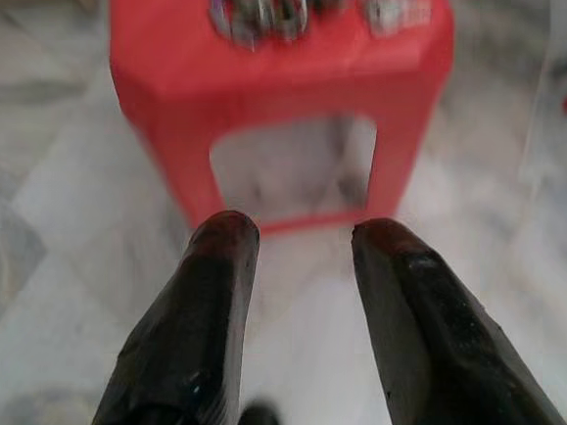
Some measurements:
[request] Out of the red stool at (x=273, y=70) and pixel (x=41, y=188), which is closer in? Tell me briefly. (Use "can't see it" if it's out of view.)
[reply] It's the red stool at (x=273, y=70).
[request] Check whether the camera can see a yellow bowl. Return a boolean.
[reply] False
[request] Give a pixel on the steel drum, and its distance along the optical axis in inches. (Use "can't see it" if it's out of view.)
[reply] can't see it
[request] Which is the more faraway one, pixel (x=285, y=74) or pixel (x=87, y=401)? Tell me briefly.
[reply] Pixel (x=87, y=401) is further away.
